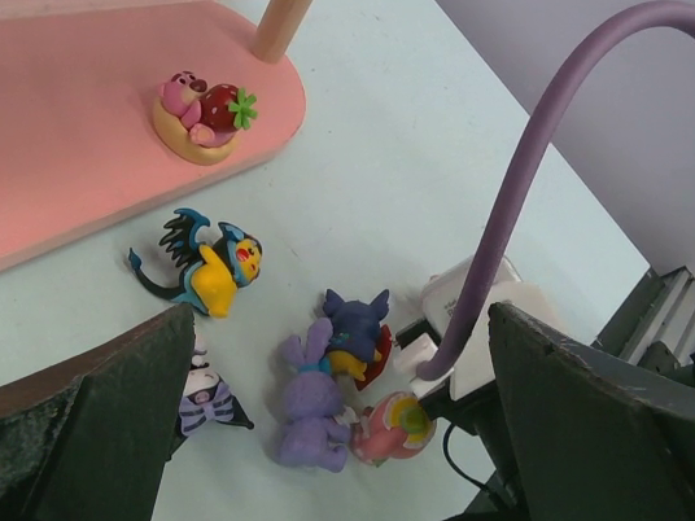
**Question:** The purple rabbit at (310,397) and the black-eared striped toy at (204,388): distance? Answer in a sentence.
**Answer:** In the real scene, the purple rabbit at (310,397) and the black-eared striped toy at (204,388) are separated by 6.1 cm, point to point.

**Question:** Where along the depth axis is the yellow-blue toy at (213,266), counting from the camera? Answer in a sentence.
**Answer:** Relative to the camera, the yellow-blue toy at (213,266) sits at a depth of 31.0 cm.

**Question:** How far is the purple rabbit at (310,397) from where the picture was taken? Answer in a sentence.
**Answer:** In camera coordinates, the purple rabbit at (310,397) has a depth of 29.5 cm.

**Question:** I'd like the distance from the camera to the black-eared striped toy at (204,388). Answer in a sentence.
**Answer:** The distance from the camera to the black-eared striped toy at (204,388) is 27.2 cm.

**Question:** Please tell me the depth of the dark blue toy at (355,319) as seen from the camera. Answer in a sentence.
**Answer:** From the viewpoint of this photo, the dark blue toy at (355,319) is 34.6 cm away.

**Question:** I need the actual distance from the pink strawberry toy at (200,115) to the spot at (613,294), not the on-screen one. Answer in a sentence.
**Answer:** Going straight from the pink strawberry toy at (200,115) to the spot at (613,294) covers 51.7 cm.

